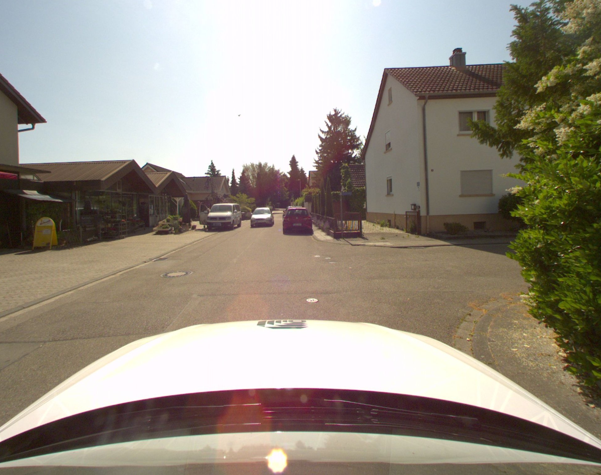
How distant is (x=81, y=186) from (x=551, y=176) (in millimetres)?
18235

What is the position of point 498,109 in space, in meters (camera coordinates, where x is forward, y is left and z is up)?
(4.22, -2.70, 1.76)

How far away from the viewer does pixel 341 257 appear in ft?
30.0

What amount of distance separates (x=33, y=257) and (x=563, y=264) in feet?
46.1

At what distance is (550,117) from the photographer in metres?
3.14

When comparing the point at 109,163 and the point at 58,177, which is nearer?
the point at 58,177

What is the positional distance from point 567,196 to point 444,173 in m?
12.9

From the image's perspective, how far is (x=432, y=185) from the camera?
14.4 m

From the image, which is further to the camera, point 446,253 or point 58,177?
point 58,177

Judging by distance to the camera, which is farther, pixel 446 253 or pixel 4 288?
pixel 446 253

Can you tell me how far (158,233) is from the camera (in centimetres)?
1932

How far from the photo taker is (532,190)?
9.53 ft

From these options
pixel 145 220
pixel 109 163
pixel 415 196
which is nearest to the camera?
pixel 415 196

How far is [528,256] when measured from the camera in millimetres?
3262

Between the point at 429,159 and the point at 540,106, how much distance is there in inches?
462

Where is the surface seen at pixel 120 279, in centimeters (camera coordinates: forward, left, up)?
(699, 431, -98)

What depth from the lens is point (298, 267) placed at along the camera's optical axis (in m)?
7.63

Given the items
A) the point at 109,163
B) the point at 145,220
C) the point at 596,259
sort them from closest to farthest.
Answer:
the point at 596,259 → the point at 109,163 → the point at 145,220

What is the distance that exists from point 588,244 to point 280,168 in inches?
2658

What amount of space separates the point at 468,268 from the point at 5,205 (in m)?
18.4

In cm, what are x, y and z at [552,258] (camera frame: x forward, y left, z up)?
(275, -211, -16)

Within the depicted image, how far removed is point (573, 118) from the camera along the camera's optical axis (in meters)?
2.71

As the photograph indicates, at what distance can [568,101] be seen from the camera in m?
2.98
